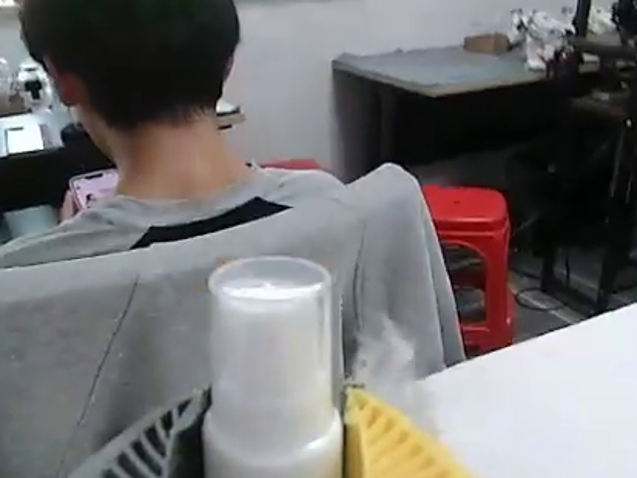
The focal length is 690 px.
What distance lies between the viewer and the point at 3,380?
51.6 cm

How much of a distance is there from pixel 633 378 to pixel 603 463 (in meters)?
0.133

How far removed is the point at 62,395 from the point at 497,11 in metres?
3.019

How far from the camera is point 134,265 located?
1.714 feet

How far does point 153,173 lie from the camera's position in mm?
688

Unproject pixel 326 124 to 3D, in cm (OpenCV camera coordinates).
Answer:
(3.2, -49.0, 298.8)

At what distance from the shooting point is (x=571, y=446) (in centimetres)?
56.7

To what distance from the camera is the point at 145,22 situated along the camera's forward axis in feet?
2.029

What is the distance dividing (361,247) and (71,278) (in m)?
0.245

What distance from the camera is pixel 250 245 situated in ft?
1.864

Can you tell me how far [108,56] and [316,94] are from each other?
235.1 cm

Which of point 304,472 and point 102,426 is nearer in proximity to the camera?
point 304,472

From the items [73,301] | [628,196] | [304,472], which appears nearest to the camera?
[304,472]

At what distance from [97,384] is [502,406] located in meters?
0.349

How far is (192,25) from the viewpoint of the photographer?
63.5cm

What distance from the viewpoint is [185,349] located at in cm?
55.4

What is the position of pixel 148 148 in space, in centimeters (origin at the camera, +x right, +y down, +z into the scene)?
(-16.7, -8.9, 68.1)

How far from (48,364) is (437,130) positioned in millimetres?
2516

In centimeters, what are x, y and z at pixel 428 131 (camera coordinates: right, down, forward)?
(44.5, -43.5, 286.6)

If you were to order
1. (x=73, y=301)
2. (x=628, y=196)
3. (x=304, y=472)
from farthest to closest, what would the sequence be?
(x=628, y=196) → (x=73, y=301) → (x=304, y=472)

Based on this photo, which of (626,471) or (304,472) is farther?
(626,471)

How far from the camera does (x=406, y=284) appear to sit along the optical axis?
649mm

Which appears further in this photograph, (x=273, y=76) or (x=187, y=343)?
(x=273, y=76)
